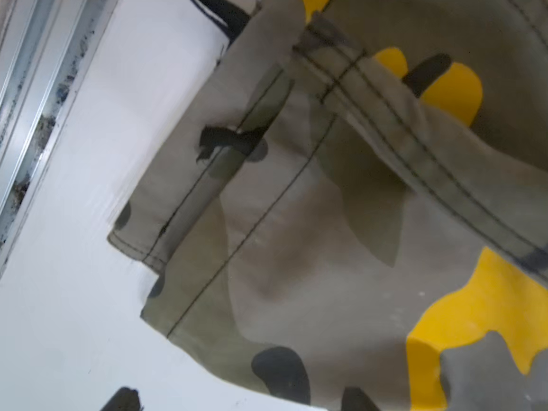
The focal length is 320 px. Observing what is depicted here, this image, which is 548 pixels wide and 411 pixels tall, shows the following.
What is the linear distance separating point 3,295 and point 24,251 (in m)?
0.035

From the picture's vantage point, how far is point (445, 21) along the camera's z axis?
0.423ft

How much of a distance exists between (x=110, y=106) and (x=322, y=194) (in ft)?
0.331

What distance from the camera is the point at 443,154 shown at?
10.2cm

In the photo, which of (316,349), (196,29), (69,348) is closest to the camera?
(196,29)

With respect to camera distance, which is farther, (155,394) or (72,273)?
(155,394)

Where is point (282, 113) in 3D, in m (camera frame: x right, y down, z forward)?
(0.003, -0.035, 0.135)

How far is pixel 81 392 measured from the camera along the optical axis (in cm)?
18.8

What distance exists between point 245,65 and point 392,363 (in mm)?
147

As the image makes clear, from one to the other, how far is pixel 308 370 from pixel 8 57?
23.7cm

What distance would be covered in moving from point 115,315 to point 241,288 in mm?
87

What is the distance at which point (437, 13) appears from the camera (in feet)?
0.420

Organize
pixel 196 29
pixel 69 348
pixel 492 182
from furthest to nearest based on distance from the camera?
1. pixel 69 348
2. pixel 196 29
3. pixel 492 182

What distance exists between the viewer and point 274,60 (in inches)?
5.22

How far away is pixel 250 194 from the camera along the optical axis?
0.138m

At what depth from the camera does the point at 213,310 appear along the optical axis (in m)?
0.142

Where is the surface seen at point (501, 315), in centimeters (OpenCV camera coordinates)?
(9.4, 4.4, 14.2)

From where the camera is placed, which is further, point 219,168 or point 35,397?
point 35,397

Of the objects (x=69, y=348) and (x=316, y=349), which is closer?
(x=316, y=349)

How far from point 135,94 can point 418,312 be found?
15.7 centimetres

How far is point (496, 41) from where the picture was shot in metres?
0.131

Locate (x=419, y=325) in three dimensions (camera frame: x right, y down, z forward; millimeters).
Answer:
(68, 53, 155)

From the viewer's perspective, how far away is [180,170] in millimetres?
145
